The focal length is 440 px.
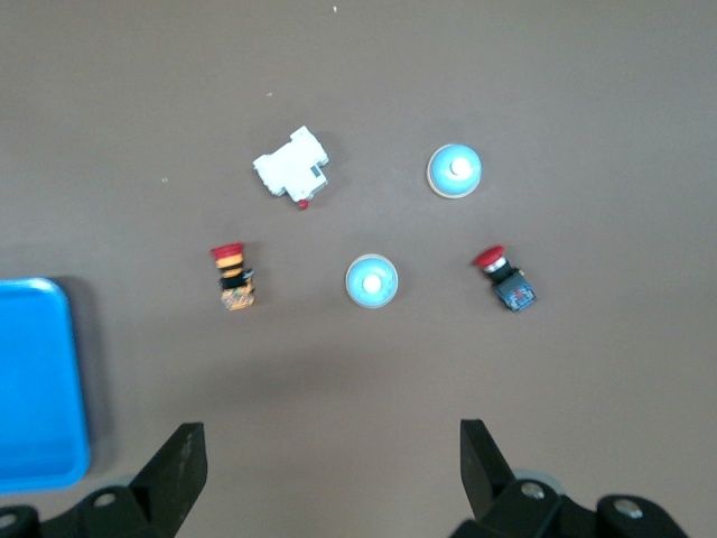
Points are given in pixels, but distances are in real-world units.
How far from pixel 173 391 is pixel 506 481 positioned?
53.2cm

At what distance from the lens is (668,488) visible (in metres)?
0.557

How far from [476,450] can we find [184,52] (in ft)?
1.851

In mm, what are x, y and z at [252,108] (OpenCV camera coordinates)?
(-132, -198, 525)

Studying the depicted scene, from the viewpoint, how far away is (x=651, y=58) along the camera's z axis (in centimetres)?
51.4

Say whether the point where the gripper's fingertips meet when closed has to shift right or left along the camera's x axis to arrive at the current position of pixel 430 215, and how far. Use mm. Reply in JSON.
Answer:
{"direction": "right", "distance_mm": 96}

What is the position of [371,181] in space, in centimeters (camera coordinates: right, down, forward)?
(1.3, -11.0, 53.2)

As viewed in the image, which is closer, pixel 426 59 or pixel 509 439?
pixel 426 59

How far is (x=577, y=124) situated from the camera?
52.2 centimetres

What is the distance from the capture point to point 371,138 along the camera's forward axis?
527mm

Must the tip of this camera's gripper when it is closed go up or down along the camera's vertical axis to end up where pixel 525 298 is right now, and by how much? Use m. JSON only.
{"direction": "up", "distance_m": 0.026}

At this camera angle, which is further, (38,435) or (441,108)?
(38,435)

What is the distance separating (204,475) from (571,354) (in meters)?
0.511

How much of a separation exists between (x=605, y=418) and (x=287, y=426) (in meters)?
0.408

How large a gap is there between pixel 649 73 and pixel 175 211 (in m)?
0.599

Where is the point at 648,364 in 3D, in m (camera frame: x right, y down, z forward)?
(0.364, 0.119, 0.544)

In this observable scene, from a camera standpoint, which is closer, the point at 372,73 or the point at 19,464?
the point at 372,73

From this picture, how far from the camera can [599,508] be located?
0.098m

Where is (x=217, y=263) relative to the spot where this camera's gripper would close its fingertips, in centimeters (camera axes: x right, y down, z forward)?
(-15.9, -6.8, 34.8)

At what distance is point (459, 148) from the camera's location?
50.4 centimetres

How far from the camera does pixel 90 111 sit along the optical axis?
527 millimetres

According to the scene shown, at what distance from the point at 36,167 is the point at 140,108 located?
0.151 meters

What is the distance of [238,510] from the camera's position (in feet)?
1.860

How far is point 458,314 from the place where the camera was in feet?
1.781

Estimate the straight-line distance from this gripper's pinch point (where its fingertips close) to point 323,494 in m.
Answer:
0.465
